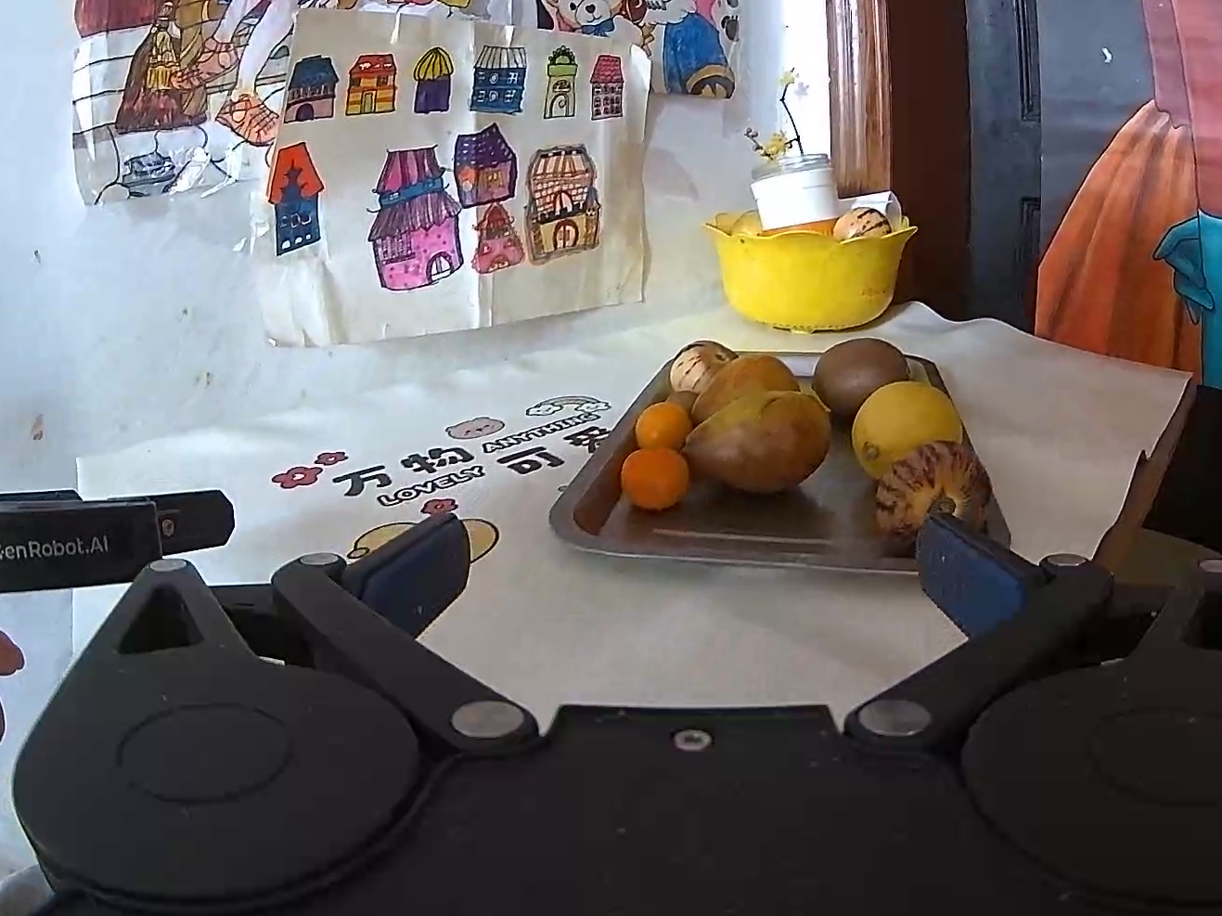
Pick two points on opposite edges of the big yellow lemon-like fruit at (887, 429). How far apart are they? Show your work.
Real size ≈ 5.7 cm
Edge pixels: (852, 446), (951, 400)
Size in pixels = √((951 − 852)² + (446 − 400)²) = 109 px
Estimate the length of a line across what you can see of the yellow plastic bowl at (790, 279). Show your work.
Real size ≈ 16.7 cm
Edge pixels: (721, 270), (895, 280)
Size in pixels = √((895 − 721)² + (280 − 270)²) = 174 px
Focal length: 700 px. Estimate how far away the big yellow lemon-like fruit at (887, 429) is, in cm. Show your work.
Distance from the camera = focal length × real size / size in pixels = 700 × 5.7 / 109 = 36.6 cm
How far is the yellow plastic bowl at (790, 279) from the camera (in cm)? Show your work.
Distance from the camera = focal length × real size / size in pixels = 700 × 16.7 / 174 = 67.2 cm
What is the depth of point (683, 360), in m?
0.464
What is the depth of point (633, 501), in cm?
33.7
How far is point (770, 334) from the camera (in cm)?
65.0
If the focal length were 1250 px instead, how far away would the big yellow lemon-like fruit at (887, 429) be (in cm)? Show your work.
Distance from the camera = focal length × real size / size in pixels = 1250 × 5.7 / 109 = 65.4 cm
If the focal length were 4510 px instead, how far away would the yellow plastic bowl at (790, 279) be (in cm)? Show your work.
Distance from the camera = focal length × real size / size in pixels = 4510 × 16.7 / 174 = 432.9 cm
